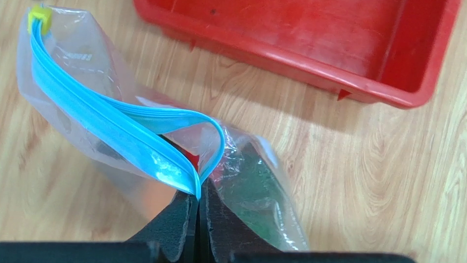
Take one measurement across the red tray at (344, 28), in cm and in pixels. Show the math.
Real span ≈ 27.4 cm
Edge pixels: (175, 38), (449, 38)
Span in the image = 449 − 175 = 274 px
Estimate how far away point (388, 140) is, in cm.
36.5
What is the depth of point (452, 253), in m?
0.356
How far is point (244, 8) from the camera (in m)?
0.374
